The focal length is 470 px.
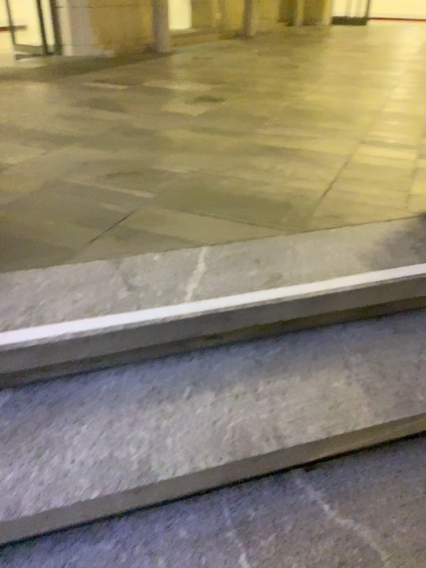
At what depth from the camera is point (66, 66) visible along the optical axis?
494 cm

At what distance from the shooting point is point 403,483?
114cm

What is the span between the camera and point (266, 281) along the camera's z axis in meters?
1.34

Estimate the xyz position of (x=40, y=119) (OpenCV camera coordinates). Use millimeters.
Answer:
(-1072, -984, 2957)

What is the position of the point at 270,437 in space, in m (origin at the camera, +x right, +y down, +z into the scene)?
(0.13, 0.36, 1.07)

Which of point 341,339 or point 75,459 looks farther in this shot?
point 341,339

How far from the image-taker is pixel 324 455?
1.13 meters

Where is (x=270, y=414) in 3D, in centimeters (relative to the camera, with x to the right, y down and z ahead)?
(14, 32, 112)

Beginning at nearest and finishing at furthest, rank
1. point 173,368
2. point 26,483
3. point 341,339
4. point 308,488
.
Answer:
point 26,483, point 308,488, point 173,368, point 341,339

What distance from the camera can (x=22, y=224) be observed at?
1648 mm

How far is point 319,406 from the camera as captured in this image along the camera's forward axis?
3.76 ft

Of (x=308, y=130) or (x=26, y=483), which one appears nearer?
(x=26, y=483)

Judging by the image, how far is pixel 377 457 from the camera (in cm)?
121

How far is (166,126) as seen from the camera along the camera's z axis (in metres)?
2.85

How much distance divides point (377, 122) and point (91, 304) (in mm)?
2546

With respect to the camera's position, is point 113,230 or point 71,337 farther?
point 113,230

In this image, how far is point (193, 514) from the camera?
1.07 meters

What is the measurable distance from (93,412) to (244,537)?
43 cm

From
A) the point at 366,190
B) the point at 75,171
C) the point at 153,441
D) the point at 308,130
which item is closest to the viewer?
the point at 153,441

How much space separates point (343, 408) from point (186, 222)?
2.79 ft

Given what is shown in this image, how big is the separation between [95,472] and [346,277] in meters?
0.83

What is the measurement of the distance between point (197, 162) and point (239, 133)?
61 cm

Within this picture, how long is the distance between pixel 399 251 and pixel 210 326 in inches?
27.1
